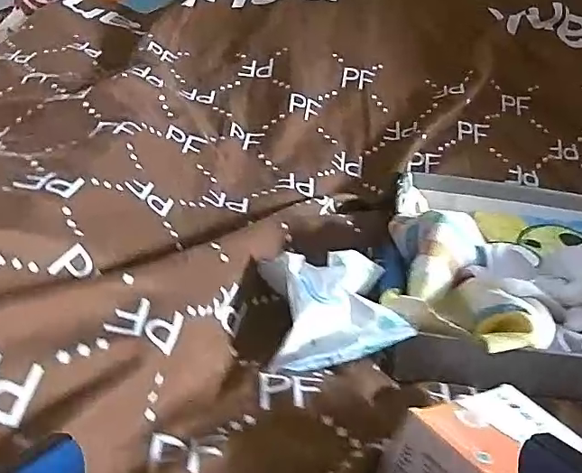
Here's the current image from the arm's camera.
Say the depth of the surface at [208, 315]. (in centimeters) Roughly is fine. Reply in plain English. The range from the camera to the surface at [208, 315] is 34 centimeters.
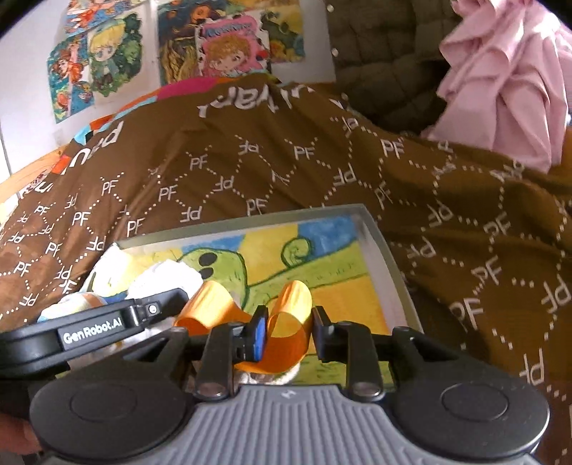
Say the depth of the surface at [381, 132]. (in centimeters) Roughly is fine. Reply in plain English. The range from the camera to the surface at [381, 132] is 31 centimeters.
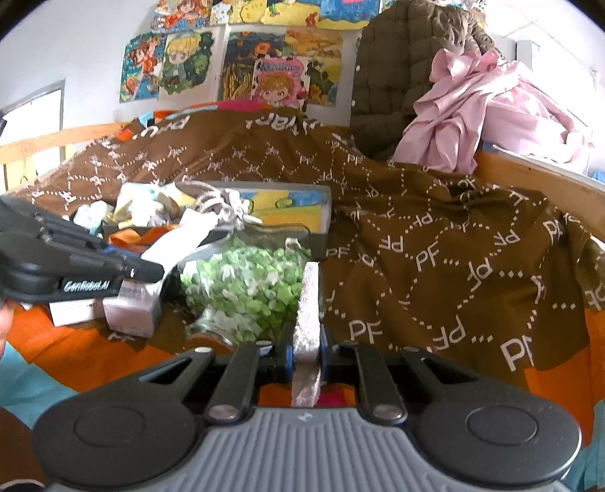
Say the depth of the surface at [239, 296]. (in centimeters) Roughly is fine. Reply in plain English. The range from the camera to the surface at [239, 296] is 22 centimeters.
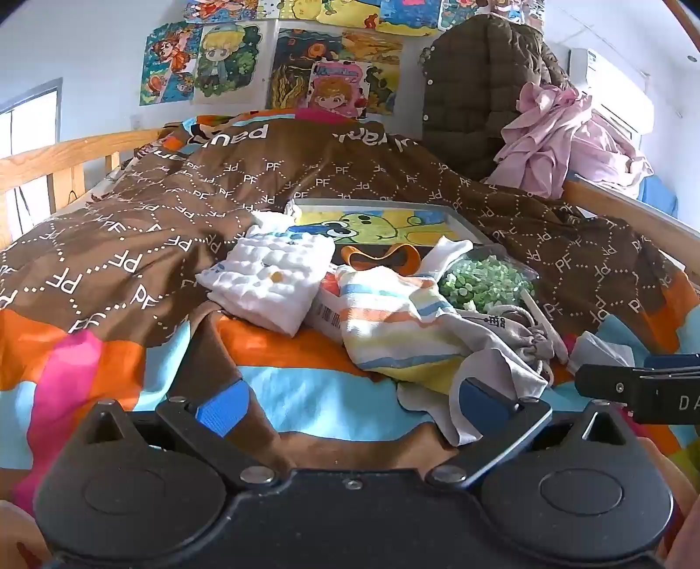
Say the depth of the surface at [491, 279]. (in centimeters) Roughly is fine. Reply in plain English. The range from the camera to the surface at [491, 279] is 40 centimeters.
